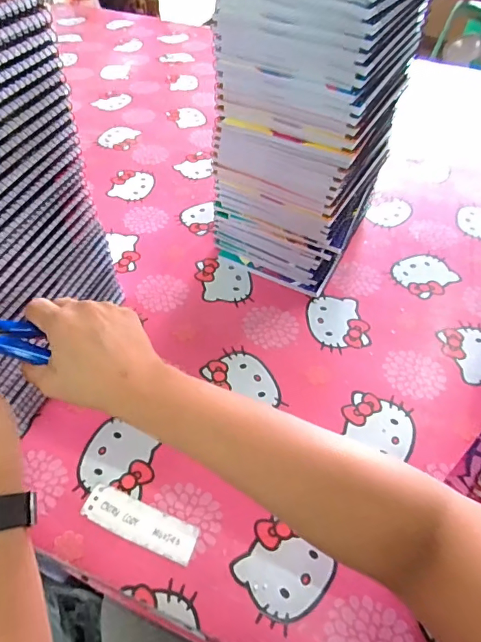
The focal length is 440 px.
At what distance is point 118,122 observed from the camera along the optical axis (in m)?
0.833

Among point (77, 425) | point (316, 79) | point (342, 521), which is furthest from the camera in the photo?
point (77, 425)

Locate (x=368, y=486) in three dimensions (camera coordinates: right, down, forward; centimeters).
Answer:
(7.9, 10.1, 28.3)

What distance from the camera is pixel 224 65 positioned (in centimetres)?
43.1

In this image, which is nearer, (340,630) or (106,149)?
(340,630)

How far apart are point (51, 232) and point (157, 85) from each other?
687 mm

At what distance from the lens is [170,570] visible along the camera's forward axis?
1.271ft

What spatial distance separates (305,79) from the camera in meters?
0.403

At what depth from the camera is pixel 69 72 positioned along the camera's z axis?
97.1 centimetres

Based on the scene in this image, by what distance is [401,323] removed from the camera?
555 mm

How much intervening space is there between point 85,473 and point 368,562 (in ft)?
0.891

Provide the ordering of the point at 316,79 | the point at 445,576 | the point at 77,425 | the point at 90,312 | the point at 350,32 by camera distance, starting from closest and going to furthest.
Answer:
the point at 445,576
the point at 90,312
the point at 350,32
the point at 316,79
the point at 77,425

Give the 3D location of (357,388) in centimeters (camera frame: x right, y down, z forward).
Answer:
(12.8, 7.3, 49.6)

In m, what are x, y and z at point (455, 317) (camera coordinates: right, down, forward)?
(0.269, -0.005, 0.563)

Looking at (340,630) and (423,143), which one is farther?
(423,143)

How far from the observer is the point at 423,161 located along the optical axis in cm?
76.4

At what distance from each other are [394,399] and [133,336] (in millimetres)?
302

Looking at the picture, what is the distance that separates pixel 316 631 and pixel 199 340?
0.969 ft

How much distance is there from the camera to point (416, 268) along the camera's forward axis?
1.995 ft

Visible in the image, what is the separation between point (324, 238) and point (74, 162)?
281 millimetres

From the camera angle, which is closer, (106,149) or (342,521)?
(342,521)

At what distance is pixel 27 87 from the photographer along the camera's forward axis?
1.024 feet

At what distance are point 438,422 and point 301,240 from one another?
0.817 ft
